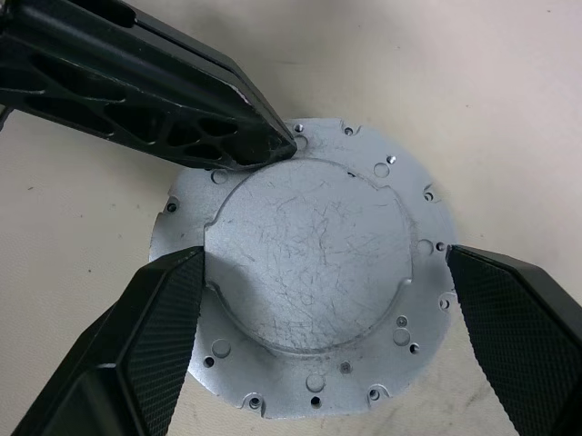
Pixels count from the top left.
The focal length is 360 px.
(1) Say the depth of the spot at pixel (324, 260). [meters] Round it.
Solution: 0.10 m
(2) Let me know the depth of the spot at pixel (491, 301). [meters] Round it.
Solution: 0.08 m
(3) Tell me how far into the scene the spot at pixel (247, 167) sits, measured from the camera. [meters] Round it.
Solution: 0.10 m
(4) Which lies at the greater depth: the flat pale-grey round metal lid at (313, 264) or the spot at pixel (477, 169)?
Solution: the spot at pixel (477, 169)
